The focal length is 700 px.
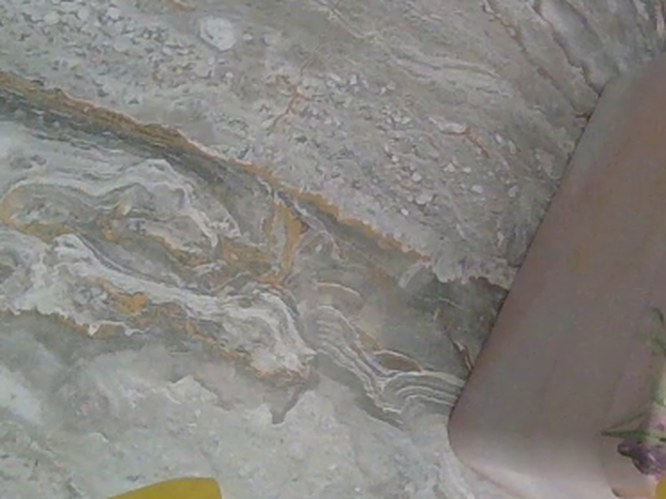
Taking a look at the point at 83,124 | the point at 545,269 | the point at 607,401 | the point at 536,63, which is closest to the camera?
the point at 607,401

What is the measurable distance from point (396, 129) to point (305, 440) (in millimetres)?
104

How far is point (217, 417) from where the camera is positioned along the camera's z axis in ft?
0.652

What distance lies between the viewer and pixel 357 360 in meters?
0.218

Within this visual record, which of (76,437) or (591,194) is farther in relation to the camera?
(591,194)

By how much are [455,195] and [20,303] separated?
137mm

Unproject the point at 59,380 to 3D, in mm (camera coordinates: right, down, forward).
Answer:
(-68, 33, 185)

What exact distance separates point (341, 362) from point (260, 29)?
0.348ft

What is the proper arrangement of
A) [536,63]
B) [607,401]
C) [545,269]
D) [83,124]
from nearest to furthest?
[607,401] < [83,124] < [545,269] < [536,63]

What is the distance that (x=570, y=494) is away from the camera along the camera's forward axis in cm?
18.2

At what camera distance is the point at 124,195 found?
0.198 meters

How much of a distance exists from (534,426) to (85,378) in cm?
11.8

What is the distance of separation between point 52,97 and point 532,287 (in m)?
0.154

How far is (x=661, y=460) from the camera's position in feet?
0.495

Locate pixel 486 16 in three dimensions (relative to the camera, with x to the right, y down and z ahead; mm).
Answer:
(57, -87, 258)

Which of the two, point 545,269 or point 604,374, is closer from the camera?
point 604,374

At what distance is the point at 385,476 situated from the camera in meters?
0.216

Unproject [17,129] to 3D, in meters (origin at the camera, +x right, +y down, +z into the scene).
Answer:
(-0.080, -0.031, 0.190)

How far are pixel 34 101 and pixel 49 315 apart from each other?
0.185ft

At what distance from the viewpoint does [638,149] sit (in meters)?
0.221

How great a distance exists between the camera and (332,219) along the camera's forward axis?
222 millimetres

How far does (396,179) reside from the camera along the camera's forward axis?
0.233 meters

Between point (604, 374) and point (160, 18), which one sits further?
point (160, 18)
